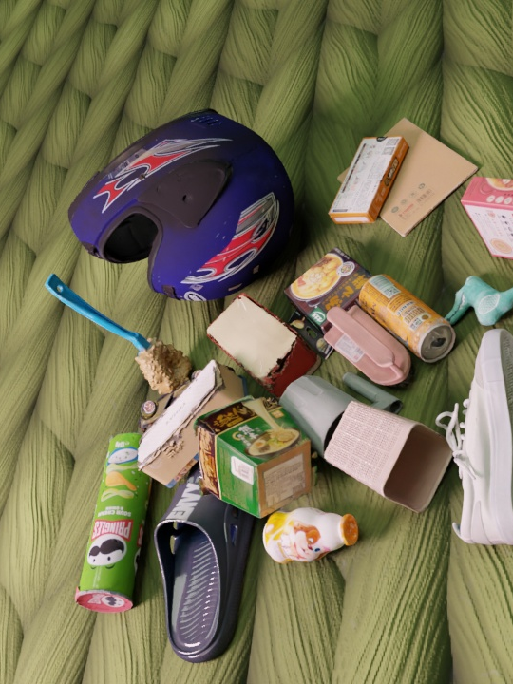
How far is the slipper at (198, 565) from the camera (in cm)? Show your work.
Edges: (211, 495), (182, 659)
Actual span across the line of sight ~ 20.5 cm
Span in pixels = sqrt((211 - 182)**2 + (659 - 495)**2) = 167 px
Focal length ~ 870 px
Distance from the camera = focal length * actual span / span in pixels = 870 * 20.5 / 167 = 106.8 cm
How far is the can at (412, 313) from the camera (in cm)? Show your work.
Edges: (362, 285), (450, 352)
Actual span across the line of sight ~ 14.2 cm
Span in pixels = sqrt((450 - 362)**2 + (352 - 285)**2) = 111 px
Distance from the camera = focal length * actual span / span in pixels = 870 * 14.2 / 111 = 111.3 cm
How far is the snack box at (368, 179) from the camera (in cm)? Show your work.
Edges: (388, 135), (348, 224)
Actual span across the line of sight ~ 14.7 cm
Span in pixels = sqrt((388 - 348)**2 + (224 - 135)**2) = 98 px
Distance from the camera = focal length * actual span / span in pixels = 870 * 14.7 / 98 = 130.5 cm
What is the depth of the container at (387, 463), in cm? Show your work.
Edges: (335, 425), (442, 478)
Actual span across the line of sight ~ 13.7 cm
Span in pixels = sqrt((442 - 335)**2 + (478 - 425)**2) = 119 px
Distance from the camera = focal length * actual span / span in pixels = 870 * 13.7 / 119 = 100.2 cm
